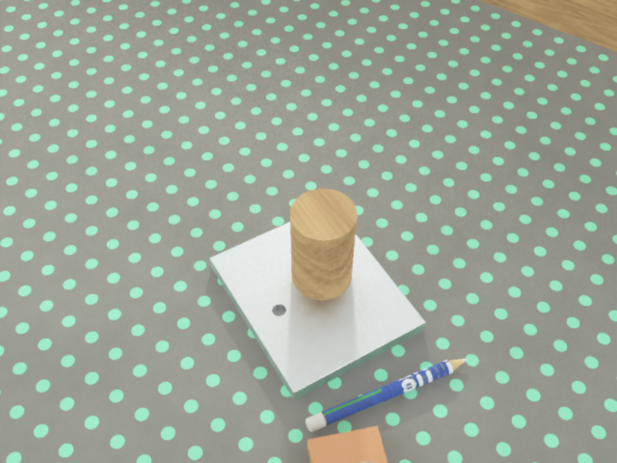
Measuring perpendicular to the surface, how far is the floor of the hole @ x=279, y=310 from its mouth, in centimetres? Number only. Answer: 0.7
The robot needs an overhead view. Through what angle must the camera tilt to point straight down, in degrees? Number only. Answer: 38
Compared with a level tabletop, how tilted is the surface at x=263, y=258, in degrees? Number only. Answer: 0
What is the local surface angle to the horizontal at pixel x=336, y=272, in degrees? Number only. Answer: 90
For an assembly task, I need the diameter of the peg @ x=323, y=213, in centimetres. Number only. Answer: 3.9
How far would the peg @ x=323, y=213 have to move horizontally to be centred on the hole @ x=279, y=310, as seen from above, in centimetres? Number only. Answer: 3.8
